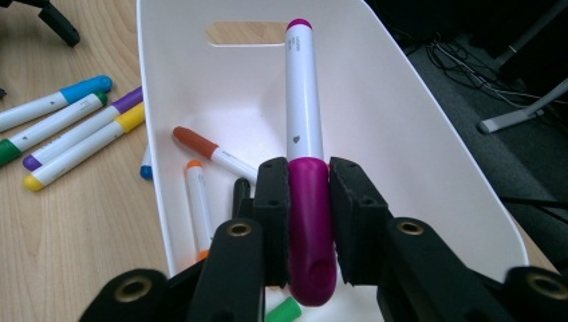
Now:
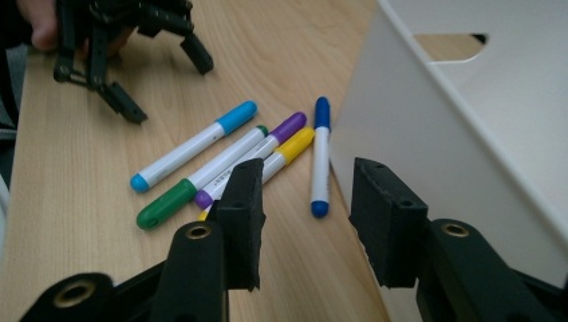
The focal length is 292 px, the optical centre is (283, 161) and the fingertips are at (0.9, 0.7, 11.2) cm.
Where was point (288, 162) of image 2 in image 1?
[127, 130]
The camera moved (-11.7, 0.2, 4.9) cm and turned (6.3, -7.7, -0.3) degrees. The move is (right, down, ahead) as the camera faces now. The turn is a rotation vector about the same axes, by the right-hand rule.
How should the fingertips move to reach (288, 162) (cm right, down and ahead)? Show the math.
Match in image 1: (127, 130)
Lens distortion: small
With the camera's turn undone = (127, 130) rotated by (-6.3, 7.7, 0.3) degrees = (175, 162)
Parallax in x = 175 - 288 = -113 px
Pixels from centre = 175 - 283 = -108 px
Depth = (focal length * move right - pixels from centre * move ahead) / parallax = (292 * (-11.7) - (-108) * 4.9) / (-113) = (-3416.4 - (-529.2)) / (-113) = -2887.2 / (-113) = 25.6 cm
Right of the camera = (x - centre x) * depth / focal length = (288 - 283) * 25.6 / 292 = 0.4 cm
Down from the camera = (y - centre y) * depth / focal length = (162 - 161) * 25.6 / 292 = 0.1 cm
From the fingertips = (right, down, depth) - fingertips = (0.4, 0.1, 25.6) - (0.9, 0.7, 11.2) = (-0.5, -0.6, 14.4) cm
Between the fingers? no
